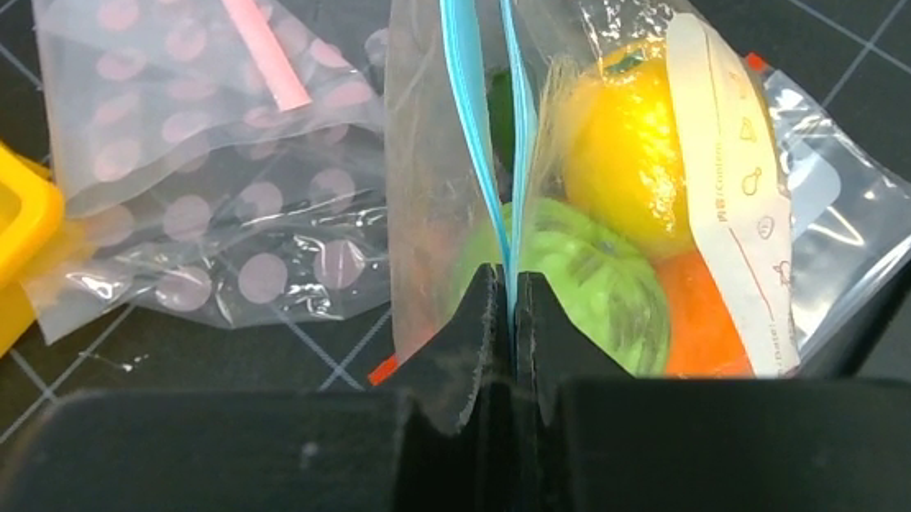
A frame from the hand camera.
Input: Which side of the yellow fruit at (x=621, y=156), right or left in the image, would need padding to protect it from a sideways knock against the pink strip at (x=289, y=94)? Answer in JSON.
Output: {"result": "left"}
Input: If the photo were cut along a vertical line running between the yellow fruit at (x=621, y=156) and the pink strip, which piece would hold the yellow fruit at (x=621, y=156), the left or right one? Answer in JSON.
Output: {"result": "right"}
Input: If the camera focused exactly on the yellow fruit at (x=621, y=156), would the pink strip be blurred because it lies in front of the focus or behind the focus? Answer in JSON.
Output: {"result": "behind the focus"}
